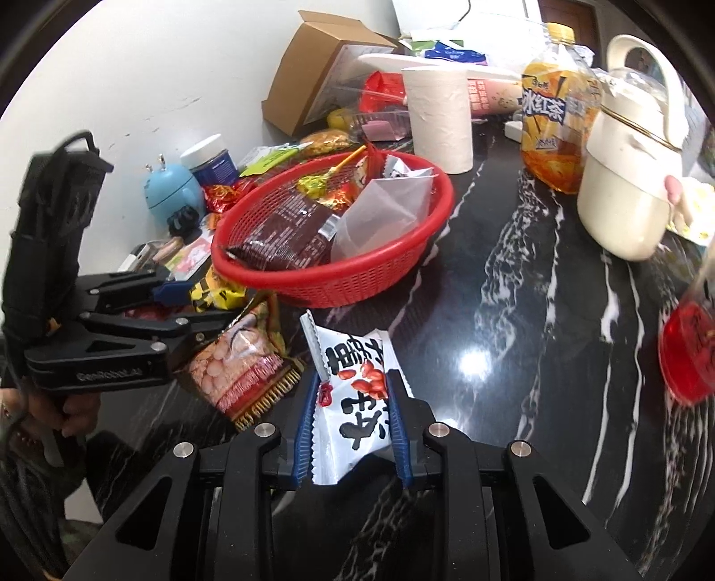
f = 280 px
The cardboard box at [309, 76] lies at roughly 34cm from the camera.
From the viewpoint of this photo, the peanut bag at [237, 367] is 12cm away.
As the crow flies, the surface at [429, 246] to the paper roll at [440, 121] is 16cm.
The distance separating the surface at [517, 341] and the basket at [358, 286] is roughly 10cm.
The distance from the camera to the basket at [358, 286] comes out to 15cm.
